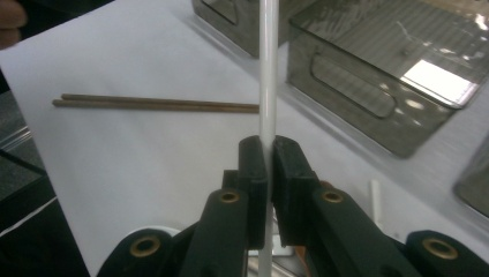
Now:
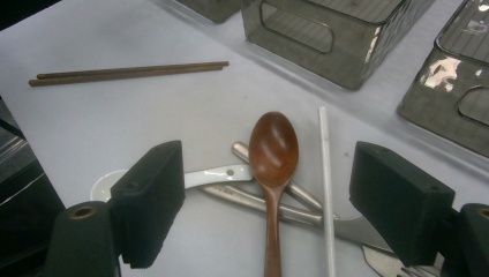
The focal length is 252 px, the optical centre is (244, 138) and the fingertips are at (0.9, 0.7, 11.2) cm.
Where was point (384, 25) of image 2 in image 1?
[460, 108]
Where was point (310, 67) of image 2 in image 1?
[359, 126]
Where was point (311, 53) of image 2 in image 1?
[365, 115]
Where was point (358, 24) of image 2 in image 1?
[429, 100]
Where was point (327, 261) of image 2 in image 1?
out of view
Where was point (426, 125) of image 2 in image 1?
[486, 211]
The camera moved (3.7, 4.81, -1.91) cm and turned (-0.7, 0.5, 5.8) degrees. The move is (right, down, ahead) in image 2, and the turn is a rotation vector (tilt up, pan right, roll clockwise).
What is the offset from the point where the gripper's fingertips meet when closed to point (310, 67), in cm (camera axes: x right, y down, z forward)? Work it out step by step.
Match in image 1: (359, 126)
Lens distortion: small
Without the rotation = (359, 126) rotated by (0.7, -0.5, -5.8) degrees = (355, 112)
Shift in x = 355 - 310 = 45 px
Pixels from centre = 355 - 244 = 111 px
Depth = (focal length * move right - pixels from centre * move ahead) / shift = (252 * 3.7 - 111 * (-1.91)) / 45 = (932.4 - (-212.01)) / 45 = 1144.41 / 45 = 25.4 cm
Right of the camera = (x - centre x) * depth / focal length = (310 - 244) * 25.4 / 252 = 6.7 cm
Down from the camera = (y - centre y) * depth / focal length = (67 - 138) * 25.4 / 252 = -7.2 cm
Offset = (right, down, depth) - fingertips = (6.7, -7.2, 25.4) - (0.9, 0.7, 11.2) = (5.8, -7.9, 14.2) cm
Between the fingers? no
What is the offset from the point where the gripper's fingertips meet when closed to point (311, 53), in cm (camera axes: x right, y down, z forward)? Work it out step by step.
Match in image 1: (365, 115)
Lens distortion: small
Without the rotation = (365, 115) rotated by (0.7, -0.5, -5.8) degrees = (359, 100)
Shift in x = 359 - 311 = 48 px
Pixels from centre = 359 - 244 = 115 px
Depth = (focal length * move right - pixels from centre * move ahead) / shift = (252 * 3.7 - 115 * (-1.91)) / 48 = (932.4 - (-219.65)) / 48 = 1152.05 / 48 = 24.0 cm
Right of the camera = (x - centre x) * depth / focal length = (311 - 244) * 24.0 / 252 = 6.4 cm
Down from the camera = (y - centre y) * depth / focal length = (53 - 138) * 24.0 / 252 = -8.1 cm
Offset = (right, down, depth) - fingertips = (6.4, -8.1, 24.0) - (0.9, 0.7, 11.2) = (5.5, -8.8, 12.8) cm
Between the fingers? no
